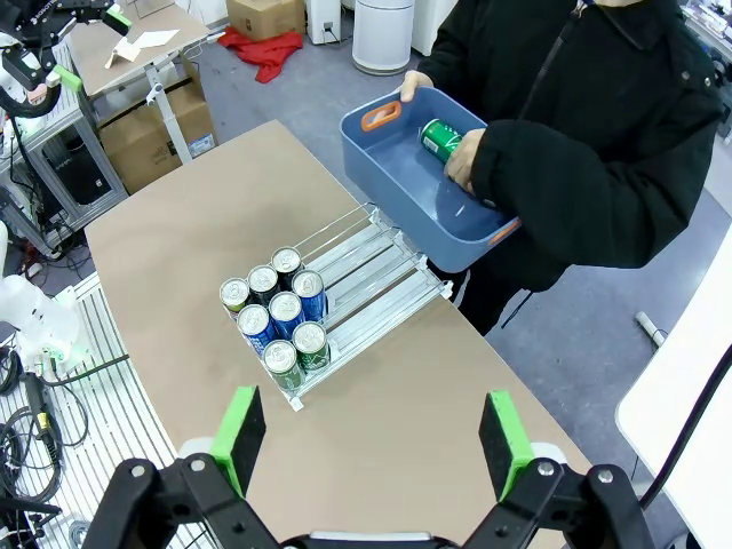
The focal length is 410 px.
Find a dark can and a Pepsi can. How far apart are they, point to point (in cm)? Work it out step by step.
Dark can: pixel (255, 325), depth ~ 62.2 cm
Pepsi can: pixel (286, 308), depth ~ 63.8 cm
Difference across the image ~ 5.3 cm
Depth difference = 63.8 - 62.2 = 1.6 cm
Distance = sqrt(difference across the image**2 + depth difference**2) = sqrt(5.3**2 + 1.6**2) = 5.5 cm
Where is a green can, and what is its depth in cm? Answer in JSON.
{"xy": [440, 140], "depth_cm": 64.7}
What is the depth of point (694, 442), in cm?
66.3
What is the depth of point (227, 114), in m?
2.311
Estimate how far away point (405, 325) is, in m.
0.780
